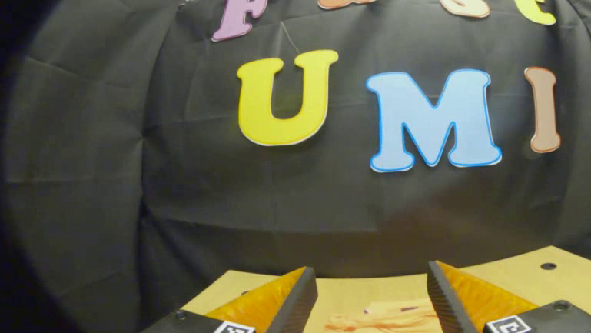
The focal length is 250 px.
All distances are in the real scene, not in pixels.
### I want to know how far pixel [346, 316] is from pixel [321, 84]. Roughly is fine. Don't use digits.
seventy-four centimetres

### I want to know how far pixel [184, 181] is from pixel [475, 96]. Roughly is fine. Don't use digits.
one hundred four centimetres

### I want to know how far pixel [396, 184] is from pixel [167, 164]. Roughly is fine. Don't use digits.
eighty-four centimetres

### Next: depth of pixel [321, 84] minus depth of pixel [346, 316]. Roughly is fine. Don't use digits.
twenty-eight centimetres

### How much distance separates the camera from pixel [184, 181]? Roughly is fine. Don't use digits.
eighty-six centimetres

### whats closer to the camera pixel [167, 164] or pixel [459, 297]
pixel [459, 297]

